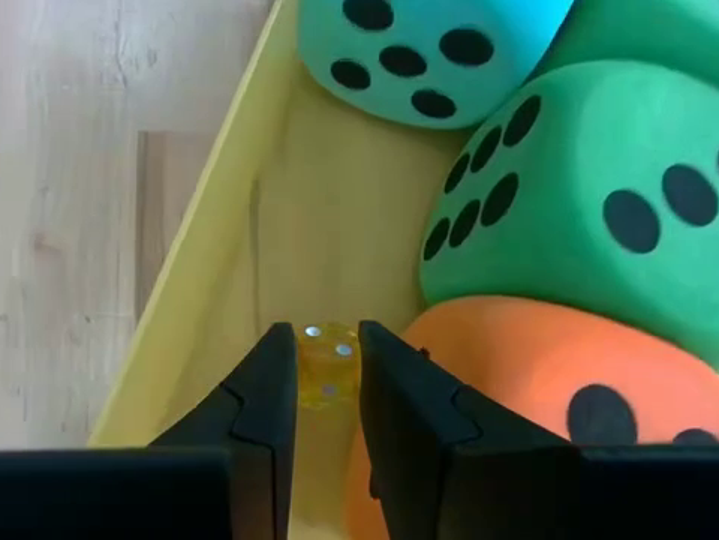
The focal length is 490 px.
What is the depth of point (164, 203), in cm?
19.2
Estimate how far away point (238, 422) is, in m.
0.065
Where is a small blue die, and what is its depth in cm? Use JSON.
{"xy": [427, 60], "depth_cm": 16.2}
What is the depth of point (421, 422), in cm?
6.7
